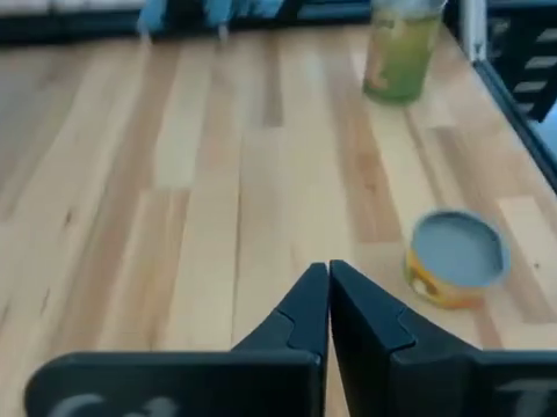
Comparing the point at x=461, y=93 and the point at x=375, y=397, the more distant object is the point at x=461, y=93.
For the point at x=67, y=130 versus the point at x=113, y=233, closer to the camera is the point at x=113, y=233.
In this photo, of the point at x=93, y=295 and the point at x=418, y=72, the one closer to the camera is the point at x=93, y=295.
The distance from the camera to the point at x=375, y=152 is 35.7 cm.
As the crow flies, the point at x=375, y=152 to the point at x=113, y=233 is 24.4 cm.
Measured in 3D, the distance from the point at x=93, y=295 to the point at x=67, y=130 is 21.4 cm.
